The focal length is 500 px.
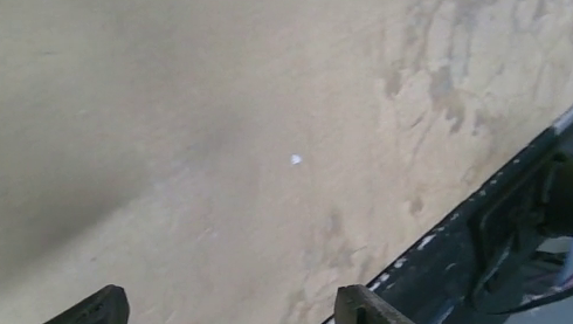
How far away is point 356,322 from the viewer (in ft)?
0.418

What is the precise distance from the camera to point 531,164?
0.397 metres

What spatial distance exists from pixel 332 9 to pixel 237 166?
92 mm

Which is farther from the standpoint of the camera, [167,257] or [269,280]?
[269,280]

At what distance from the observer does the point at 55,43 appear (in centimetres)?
17.6

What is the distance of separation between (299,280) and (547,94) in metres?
0.276

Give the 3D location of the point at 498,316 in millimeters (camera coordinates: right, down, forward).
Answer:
(168, 123, 395)

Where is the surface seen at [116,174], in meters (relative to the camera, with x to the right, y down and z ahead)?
(-0.067, 0.005, 0.195)

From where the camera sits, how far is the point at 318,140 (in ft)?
0.858

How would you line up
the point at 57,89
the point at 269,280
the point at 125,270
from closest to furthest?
the point at 57,89 → the point at 125,270 → the point at 269,280

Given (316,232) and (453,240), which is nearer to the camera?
(316,232)

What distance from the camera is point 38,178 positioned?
0.579ft

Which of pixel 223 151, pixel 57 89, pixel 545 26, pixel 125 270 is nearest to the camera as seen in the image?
pixel 57 89

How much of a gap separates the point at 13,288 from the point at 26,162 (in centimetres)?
4.7

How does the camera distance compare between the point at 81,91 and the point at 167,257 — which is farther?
the point at 167,257

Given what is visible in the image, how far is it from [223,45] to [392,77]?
112 millimetres

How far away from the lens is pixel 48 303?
0.599 feet

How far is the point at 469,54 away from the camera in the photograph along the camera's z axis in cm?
33.7

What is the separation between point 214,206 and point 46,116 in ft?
0.266

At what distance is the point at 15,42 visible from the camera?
0.551 feet

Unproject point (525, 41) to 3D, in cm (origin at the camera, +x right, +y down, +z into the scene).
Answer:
(17.2, -8.6, 37.9)

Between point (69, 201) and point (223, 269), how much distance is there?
3.15 inches

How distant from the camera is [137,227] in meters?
0.203
